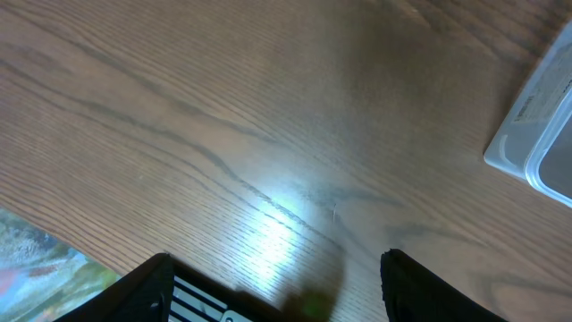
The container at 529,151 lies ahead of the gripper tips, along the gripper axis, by 13.3 cm.
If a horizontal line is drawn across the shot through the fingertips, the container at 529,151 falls above it.
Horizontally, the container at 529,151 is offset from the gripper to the right.
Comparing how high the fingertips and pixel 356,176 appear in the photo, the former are lower.
